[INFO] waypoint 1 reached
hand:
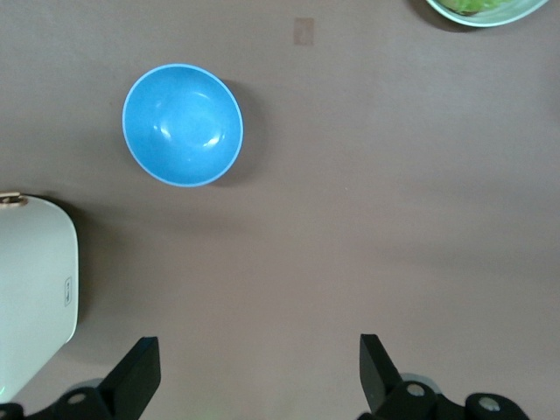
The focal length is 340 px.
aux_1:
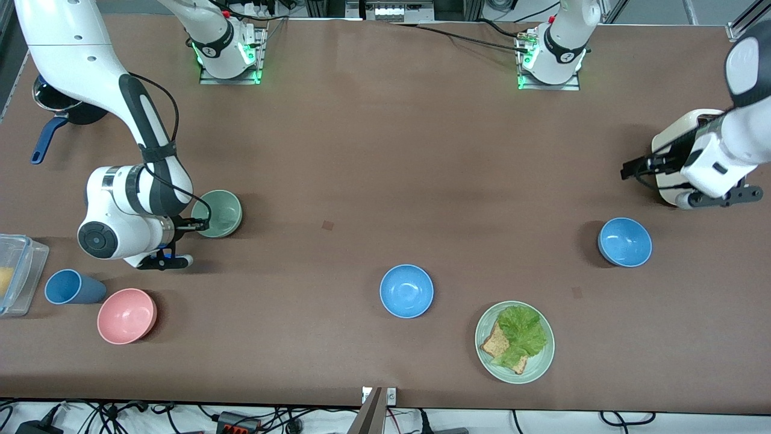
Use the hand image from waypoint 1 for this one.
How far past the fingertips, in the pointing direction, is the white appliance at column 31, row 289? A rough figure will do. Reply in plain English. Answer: 21 cm forward.
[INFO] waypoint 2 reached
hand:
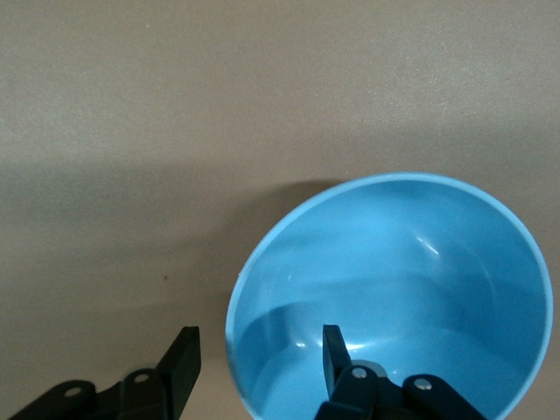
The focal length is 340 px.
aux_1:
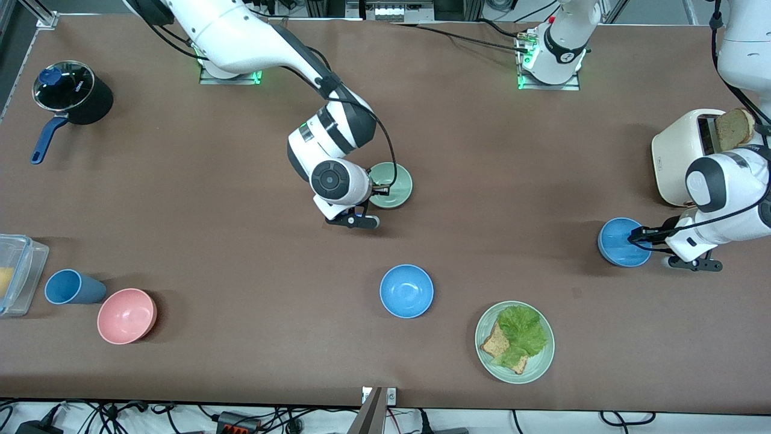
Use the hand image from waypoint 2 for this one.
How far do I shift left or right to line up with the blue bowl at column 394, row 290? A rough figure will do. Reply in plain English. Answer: 7 cm to the right or so.
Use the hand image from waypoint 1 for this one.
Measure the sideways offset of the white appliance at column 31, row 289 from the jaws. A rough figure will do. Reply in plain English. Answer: For the white appliance at column 31, row 289: 27 cm to the left.
